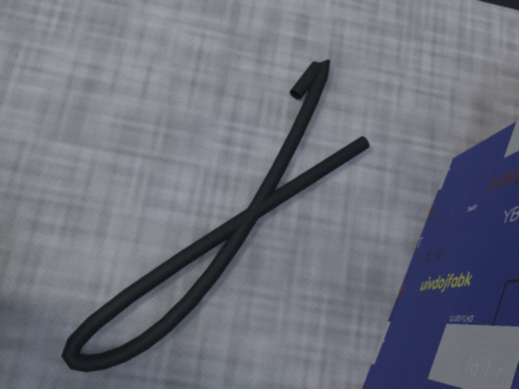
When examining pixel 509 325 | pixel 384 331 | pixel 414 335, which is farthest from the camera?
pixel 384 331

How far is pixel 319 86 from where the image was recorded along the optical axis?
0.216m

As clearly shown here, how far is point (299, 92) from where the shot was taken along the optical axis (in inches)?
8.44

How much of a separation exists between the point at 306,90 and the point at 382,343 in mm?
114

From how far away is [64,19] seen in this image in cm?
21.3

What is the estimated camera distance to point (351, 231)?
0.685ft

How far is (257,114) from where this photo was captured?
8.49 inches

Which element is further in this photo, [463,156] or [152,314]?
[463,156]

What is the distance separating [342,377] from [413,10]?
180 millimetres

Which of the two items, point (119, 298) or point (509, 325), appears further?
point (119, 298)

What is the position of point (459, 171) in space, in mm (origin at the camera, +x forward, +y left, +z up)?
(206, -86, 10)

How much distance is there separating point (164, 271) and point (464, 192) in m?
0.123

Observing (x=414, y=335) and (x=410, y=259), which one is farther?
(x=410, y=259)

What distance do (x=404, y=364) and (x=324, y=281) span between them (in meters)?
0.047

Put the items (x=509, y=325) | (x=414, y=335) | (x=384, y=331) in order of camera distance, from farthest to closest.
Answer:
1. (x=384, y=331)
2. (x=414, y=335)
3. (x=509, y=325)

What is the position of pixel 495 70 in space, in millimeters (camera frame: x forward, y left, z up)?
(240, -118, 62)

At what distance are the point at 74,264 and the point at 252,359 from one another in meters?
0.080

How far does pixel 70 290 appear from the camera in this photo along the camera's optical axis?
186 mm

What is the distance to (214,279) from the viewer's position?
0.623 ft

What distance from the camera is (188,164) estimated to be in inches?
8.08

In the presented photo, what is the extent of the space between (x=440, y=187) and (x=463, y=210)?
35mm

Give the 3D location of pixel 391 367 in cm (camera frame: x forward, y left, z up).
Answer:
(17.7, -4.9, -6.4)

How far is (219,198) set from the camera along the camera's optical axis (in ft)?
0.668
